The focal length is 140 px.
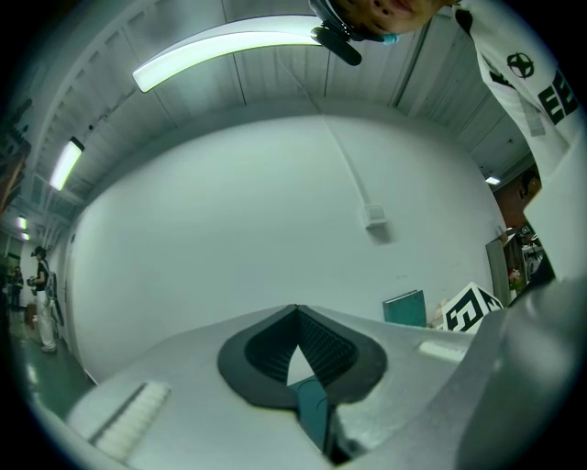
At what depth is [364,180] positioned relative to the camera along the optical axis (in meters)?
0.598

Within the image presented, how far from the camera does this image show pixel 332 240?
51.1cm

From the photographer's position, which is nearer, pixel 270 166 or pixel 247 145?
pixel 270 166

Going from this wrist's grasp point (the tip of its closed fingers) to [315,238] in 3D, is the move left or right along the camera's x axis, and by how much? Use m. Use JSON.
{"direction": "right", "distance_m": 0.070}

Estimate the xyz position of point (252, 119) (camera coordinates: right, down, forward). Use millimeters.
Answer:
(-299, -821, 784)

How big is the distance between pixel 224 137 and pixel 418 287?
4.365 ft

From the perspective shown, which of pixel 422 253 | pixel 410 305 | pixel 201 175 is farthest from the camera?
pixel 201 175

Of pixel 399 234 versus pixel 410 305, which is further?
pixel 399 234

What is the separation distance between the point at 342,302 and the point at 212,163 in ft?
3.013

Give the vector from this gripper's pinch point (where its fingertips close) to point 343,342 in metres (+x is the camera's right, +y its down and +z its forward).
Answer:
(0.016, -0.001, -0.054)

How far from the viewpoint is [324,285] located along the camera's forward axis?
0.463m

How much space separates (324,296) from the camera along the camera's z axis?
0.451 m

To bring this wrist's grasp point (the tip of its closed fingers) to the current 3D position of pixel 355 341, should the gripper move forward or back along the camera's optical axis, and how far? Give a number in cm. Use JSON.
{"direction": "back", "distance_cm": 5.8}

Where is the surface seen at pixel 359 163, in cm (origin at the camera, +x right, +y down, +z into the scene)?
(33.5, -37.5, 63.2)

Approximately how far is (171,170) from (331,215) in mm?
1005

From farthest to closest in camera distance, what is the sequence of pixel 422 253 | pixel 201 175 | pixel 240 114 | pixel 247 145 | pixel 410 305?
pixel 240 114 > pixel 247 145 > pixel 201 175 > pixel 422 253 > pixel 410 305

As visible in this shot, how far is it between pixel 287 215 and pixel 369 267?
37.4 cm

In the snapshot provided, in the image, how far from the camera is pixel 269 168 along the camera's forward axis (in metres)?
0.626

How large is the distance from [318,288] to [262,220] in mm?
332

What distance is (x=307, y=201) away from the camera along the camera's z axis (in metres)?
0.564

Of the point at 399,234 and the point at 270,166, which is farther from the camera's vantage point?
the point at 270,166

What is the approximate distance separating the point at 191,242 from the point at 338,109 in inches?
51.74

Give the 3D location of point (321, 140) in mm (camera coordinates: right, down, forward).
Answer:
(148, -540, 687)

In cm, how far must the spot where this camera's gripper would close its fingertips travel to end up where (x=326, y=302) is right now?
39.0

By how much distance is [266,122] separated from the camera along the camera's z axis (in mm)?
762

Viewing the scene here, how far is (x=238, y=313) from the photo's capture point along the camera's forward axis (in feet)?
1.426

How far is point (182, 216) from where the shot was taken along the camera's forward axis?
55.9 centimetres
